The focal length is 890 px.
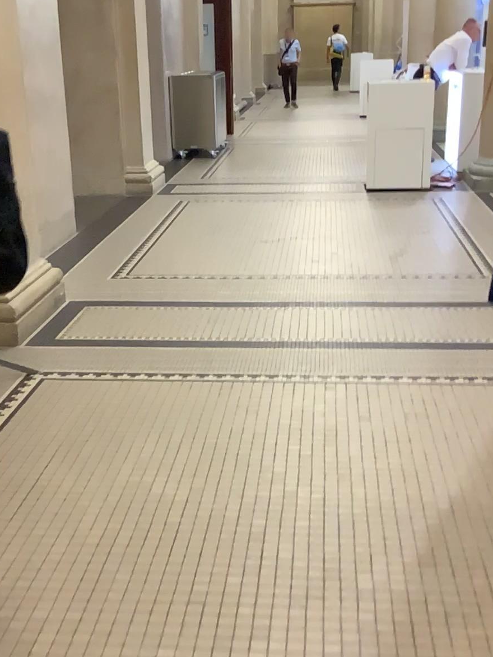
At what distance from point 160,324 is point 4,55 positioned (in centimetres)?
153

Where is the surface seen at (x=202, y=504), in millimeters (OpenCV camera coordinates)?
(-140, 562, 2846)

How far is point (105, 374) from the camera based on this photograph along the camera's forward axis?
3984 mm

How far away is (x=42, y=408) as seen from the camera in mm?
3637

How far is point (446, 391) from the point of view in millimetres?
3732

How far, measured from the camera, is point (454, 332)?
4.36 metres

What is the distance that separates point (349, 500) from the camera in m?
2.86

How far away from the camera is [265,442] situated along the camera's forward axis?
3301 mm

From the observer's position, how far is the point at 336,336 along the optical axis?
172 inches

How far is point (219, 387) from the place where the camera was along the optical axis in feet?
12.6

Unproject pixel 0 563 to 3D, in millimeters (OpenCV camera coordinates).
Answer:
(-700, 670, 2543)

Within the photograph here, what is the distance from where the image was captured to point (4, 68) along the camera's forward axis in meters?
4.39

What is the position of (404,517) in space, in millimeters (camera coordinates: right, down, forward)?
(483, 580, 2742)
